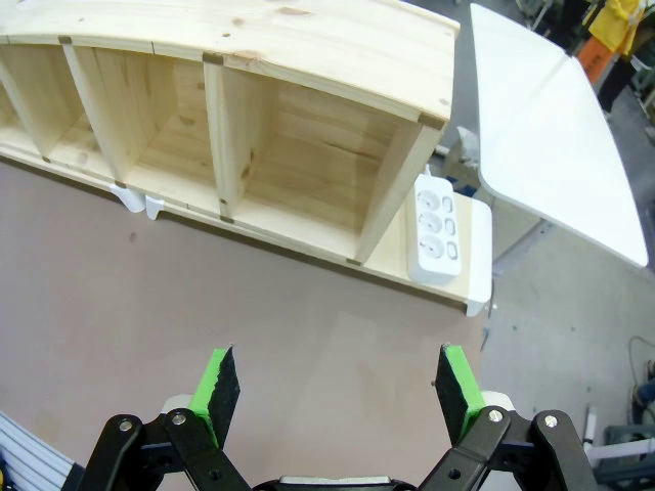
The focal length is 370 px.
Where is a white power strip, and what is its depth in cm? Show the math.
Pixel: (433, 234)
Edges: (407, 229), (458, 228)
Apparent size = sqrt((458 - 407)^2 + (229 - 228)^2) = 51 px
Actual size ≈ 7.9 cm
Depth = focal length * actual size / apparent size = 370 * 7.9 / 51 = 57.3 cm
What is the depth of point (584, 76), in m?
1.218
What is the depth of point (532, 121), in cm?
91.0
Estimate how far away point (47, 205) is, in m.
0.527
